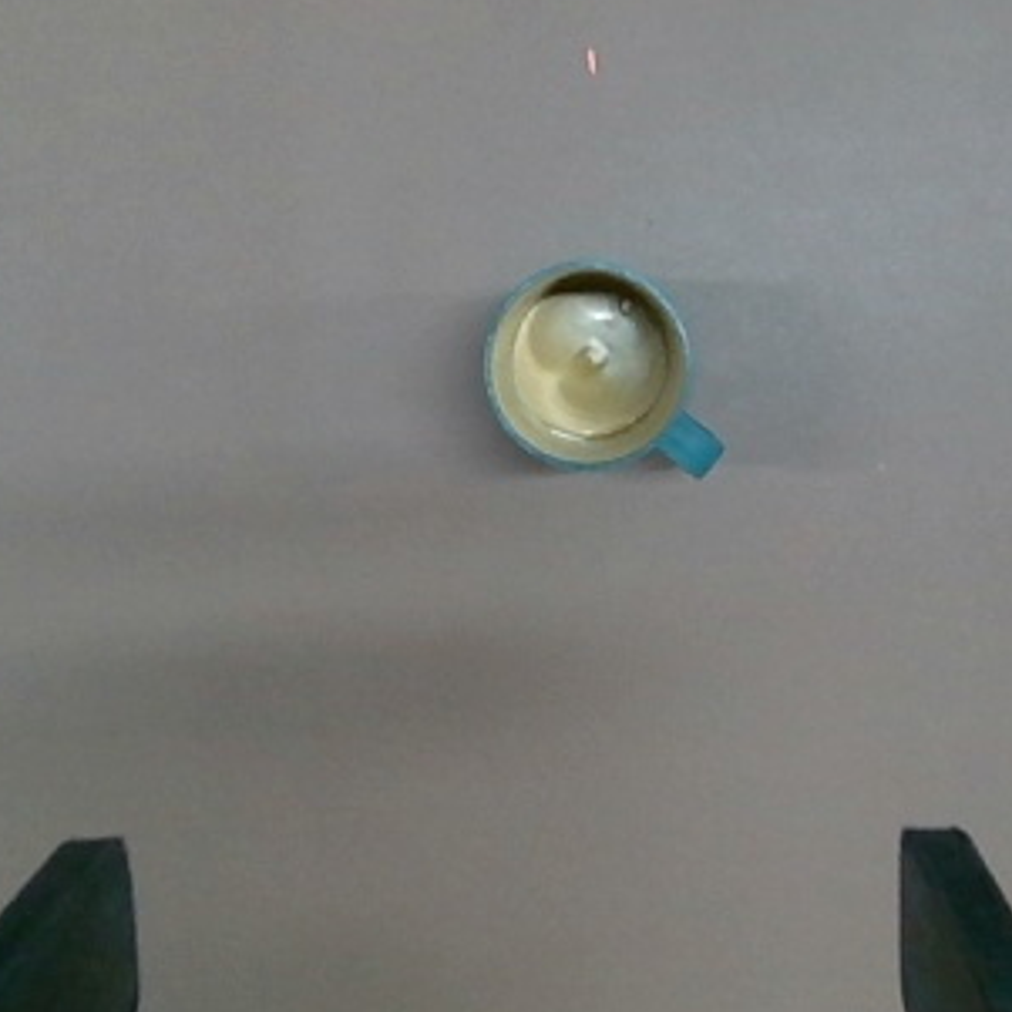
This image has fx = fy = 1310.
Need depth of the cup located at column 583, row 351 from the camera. 59.8 centimetres.
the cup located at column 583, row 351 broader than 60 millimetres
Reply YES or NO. YES.
